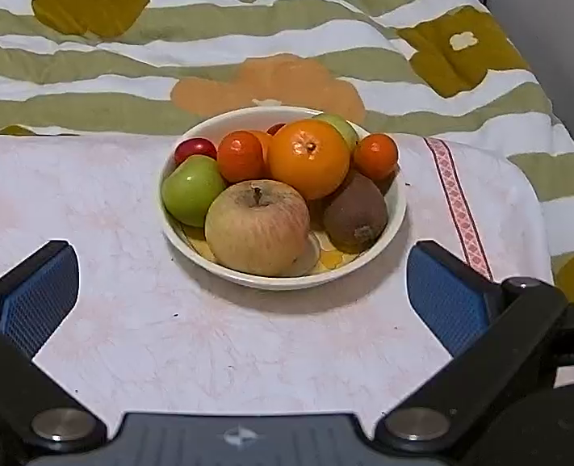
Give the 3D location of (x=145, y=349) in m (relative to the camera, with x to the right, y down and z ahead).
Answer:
(-0.097, 0.084, 0.414)

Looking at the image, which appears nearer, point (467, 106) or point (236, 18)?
point (467, 106)

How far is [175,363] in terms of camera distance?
0.407 metres

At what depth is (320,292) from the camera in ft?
1.486

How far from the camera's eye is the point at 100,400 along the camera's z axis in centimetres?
38.3

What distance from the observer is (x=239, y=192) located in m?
0.429

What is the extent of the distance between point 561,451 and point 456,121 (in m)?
0.854

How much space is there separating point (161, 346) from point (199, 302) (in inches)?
1.80

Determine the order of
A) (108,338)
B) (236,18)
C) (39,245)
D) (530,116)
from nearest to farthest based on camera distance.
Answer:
(108,338), (39,245), (530,116), (236,18)

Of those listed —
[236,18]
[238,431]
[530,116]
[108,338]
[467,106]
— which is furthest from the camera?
[236,18]

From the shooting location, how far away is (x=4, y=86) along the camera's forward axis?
0.917 m

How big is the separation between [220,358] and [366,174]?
0.187m

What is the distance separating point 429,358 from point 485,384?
1.186 feet

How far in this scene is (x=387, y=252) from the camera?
0.480m

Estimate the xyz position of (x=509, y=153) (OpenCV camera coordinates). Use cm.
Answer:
(30.1, -9.7, 77.5)

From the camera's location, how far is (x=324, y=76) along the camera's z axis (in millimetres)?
920

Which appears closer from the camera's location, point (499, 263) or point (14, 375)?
point (14, 375)

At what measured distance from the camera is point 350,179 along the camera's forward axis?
0.473 metres

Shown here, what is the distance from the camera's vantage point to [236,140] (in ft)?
1.465

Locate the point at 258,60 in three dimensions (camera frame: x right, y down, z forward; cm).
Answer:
(-4.5, -28.2, 95.9)

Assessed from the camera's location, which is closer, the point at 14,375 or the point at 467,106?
the point at 14,375

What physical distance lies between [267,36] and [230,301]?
0.659m

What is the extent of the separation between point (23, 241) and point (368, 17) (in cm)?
76.3
